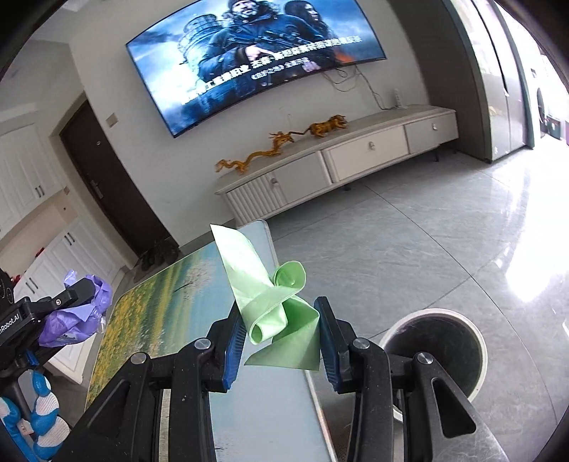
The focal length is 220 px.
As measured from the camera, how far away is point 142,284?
57.7cm

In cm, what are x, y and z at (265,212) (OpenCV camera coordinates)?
(-9.3, -20.7, 129.5)

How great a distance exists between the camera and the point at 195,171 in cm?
134.4

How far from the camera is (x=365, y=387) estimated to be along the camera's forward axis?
51 mm

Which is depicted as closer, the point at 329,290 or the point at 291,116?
the point at 329,290

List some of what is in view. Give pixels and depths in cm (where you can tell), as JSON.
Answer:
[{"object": "folded light green paper", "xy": [274, 306]}, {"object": "round trash bin", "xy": [437, 352], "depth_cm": 40.0}]

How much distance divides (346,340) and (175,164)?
5.061 ft

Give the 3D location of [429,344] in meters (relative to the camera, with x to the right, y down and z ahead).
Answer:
(0.367, 0.243, 0.411)

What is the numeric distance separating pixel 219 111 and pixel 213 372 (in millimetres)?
1400

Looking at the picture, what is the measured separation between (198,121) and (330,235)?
1048 millimetres

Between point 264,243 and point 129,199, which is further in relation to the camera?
point 129,199

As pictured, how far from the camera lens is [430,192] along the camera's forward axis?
1051mm

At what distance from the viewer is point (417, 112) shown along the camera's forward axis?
108.3 cm

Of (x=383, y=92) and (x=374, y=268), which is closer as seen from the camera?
(x=374, y=268)

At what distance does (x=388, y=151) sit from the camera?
118.3 centimetres

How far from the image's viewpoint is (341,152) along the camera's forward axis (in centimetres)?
116.0

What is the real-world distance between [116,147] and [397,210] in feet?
6.294

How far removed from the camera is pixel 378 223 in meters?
1.058
